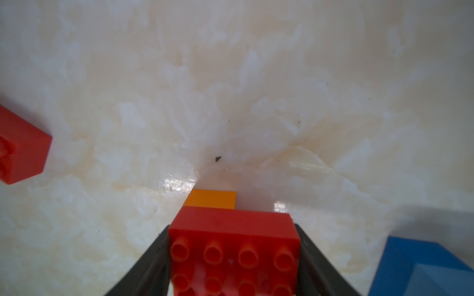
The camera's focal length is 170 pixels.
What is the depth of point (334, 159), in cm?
10.5
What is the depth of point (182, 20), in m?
0.10
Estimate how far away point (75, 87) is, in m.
0.11
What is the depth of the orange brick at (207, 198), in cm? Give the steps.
True size ≈ 3.2 cm
Opposite edges: (187, 197), (235, 200)
Size in pixels = sqrt((235 - 187)^2 + (200 - 197)^2) = 48 px
Distance = focal length * true size / size in pixels = 170 * 3.2 / 48 = 11.3 cm
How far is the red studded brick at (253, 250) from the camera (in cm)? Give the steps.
True size ≈ 5.8 cm
Opposite edges: (169, 250), (299, 250)
Size in pixels = 299 - 169 = 130 px
Distance = focal length * true size / size in pixels = 170 * 5.8 / 130 = 7.6 cm
